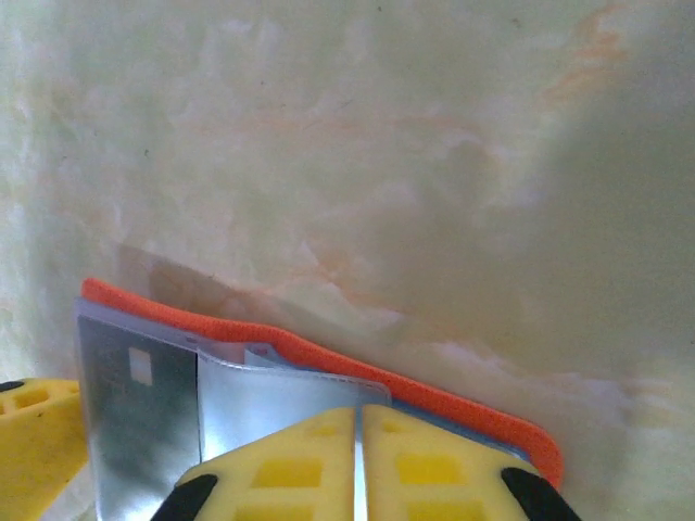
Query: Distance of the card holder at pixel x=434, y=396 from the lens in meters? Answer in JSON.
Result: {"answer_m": 0.091}
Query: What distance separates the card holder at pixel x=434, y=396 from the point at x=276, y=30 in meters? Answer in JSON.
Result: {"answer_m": 0.089}
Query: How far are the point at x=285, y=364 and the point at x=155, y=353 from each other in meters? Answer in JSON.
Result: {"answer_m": 0.040}
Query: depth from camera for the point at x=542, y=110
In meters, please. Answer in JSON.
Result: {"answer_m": 0.070}
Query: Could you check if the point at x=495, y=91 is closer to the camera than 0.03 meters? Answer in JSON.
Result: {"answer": false}
